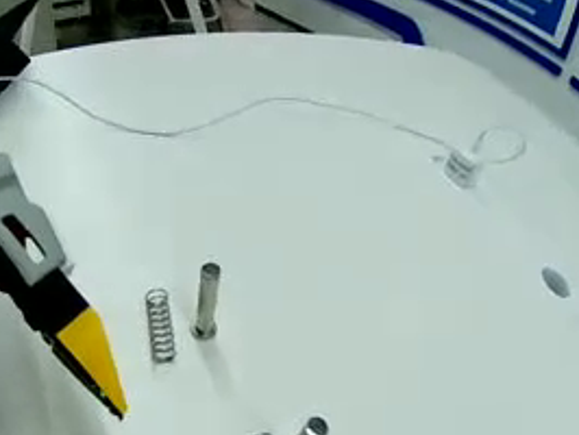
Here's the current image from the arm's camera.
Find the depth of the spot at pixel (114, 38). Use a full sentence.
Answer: The distance from the camera to the spot at pixel (114, 38) is 102.9in.
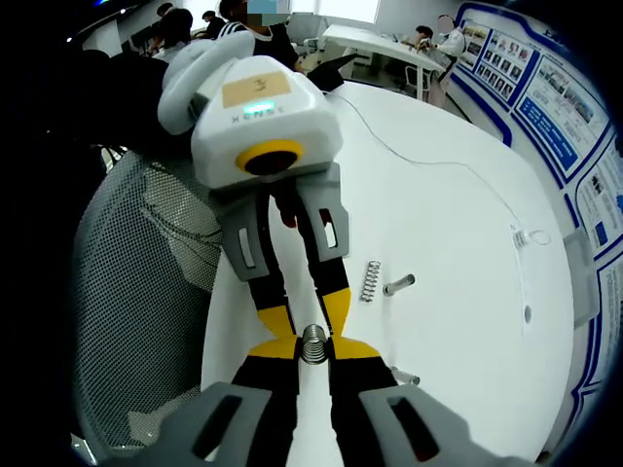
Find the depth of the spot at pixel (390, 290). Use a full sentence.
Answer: The distance from the camera to the spot at pixel (390, 290) is 9.2in.
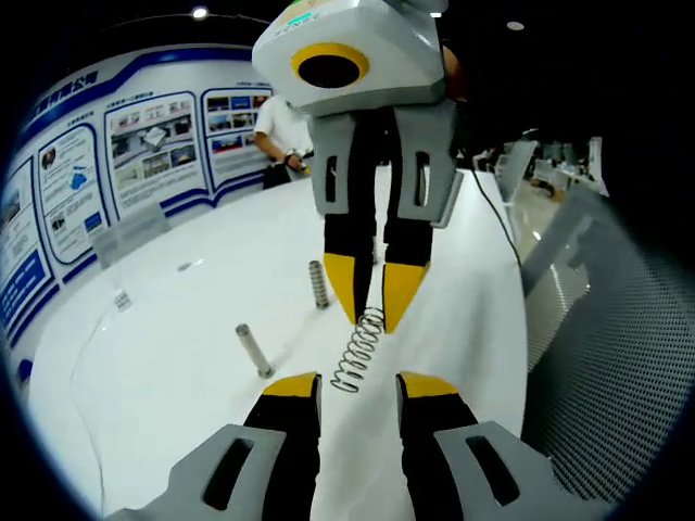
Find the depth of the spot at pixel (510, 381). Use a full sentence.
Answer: The distance from the camera to the spot at pixel (510, 381) is 5.8in.
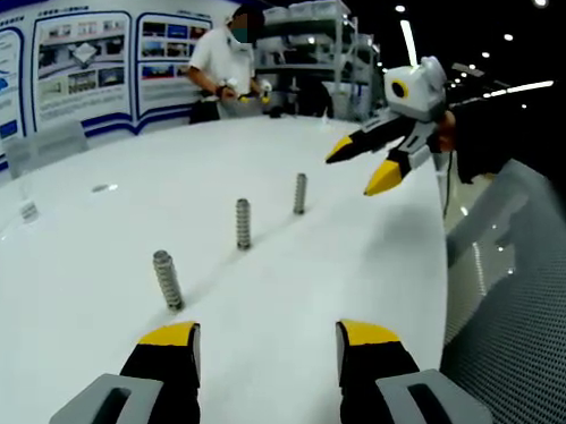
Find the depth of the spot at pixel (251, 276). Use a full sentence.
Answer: The distance from the camera to the spot at pixel (251, 276) is 9.1in.
